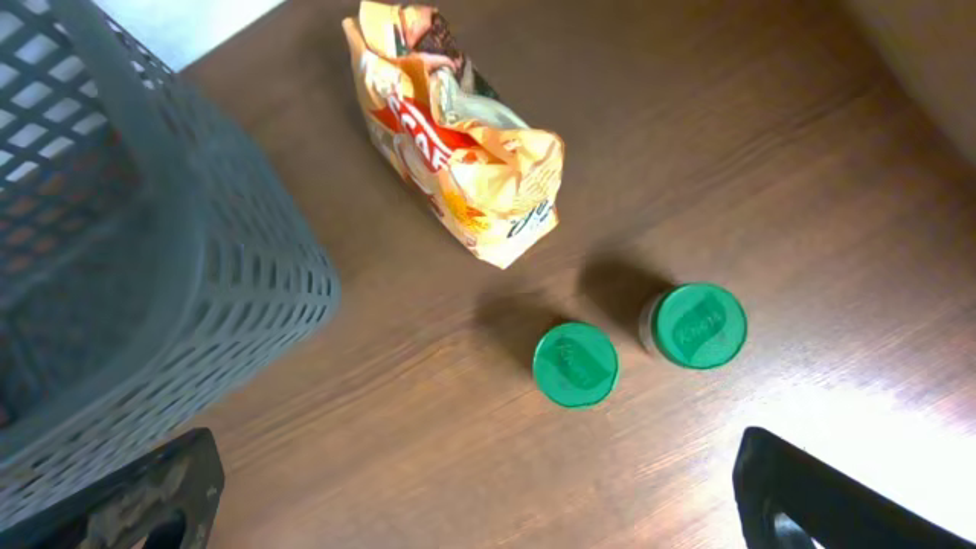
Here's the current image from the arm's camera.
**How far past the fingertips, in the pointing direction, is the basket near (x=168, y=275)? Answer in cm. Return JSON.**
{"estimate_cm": 12.3}

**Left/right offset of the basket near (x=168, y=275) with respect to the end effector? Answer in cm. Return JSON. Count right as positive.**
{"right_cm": -13.9}

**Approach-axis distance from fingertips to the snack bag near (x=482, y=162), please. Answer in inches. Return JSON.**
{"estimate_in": 9.8}

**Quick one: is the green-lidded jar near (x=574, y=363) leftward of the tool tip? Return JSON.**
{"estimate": false}

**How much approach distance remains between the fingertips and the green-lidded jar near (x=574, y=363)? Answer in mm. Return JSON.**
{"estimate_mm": 245}

